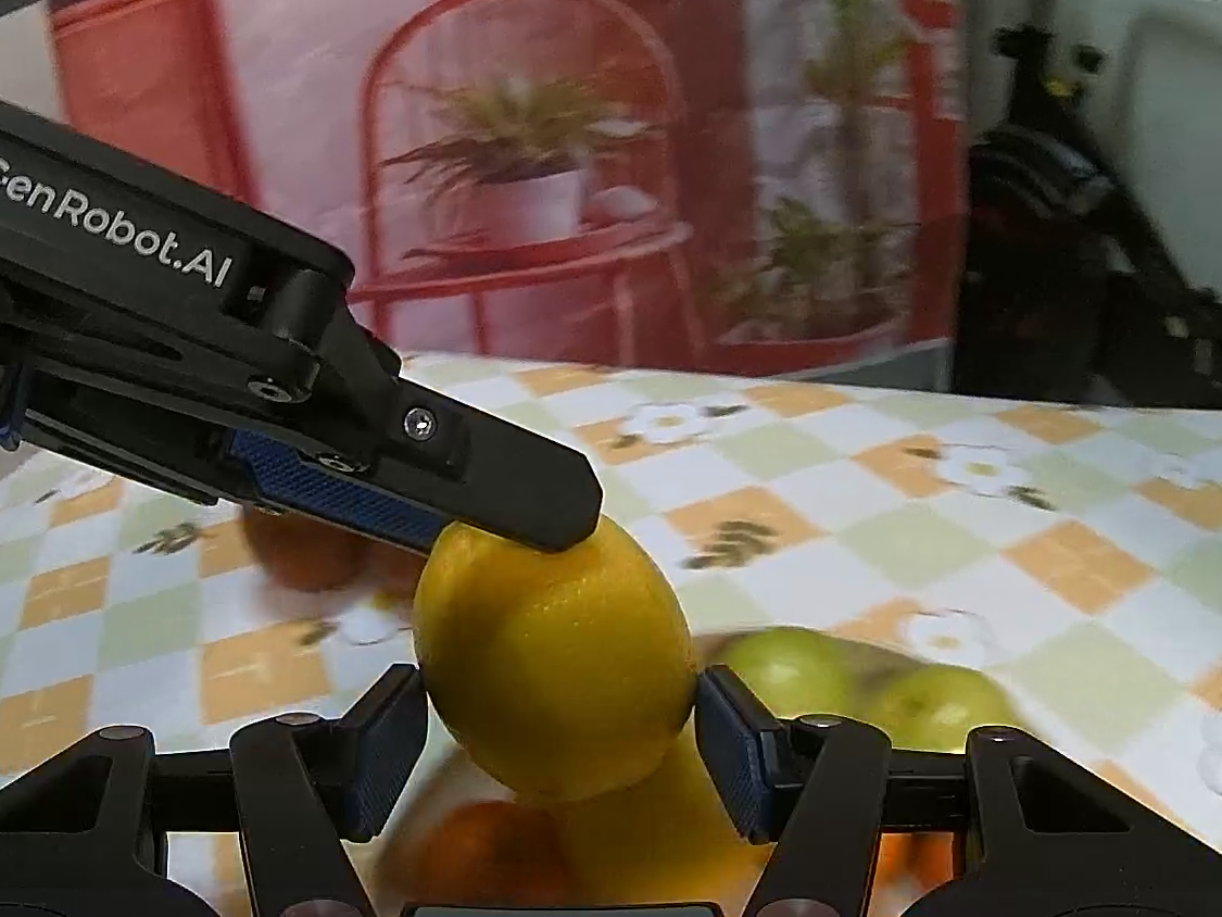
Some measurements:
I'm about to grab the lemon near (x=558, y=662). How wide is it? Measure in centimeters. Just the number.
4.6
Quick one: the lemon near (x=558, y=662) or the green fruit near (x=933, y=706), which is farther out from the camera?
green fruit
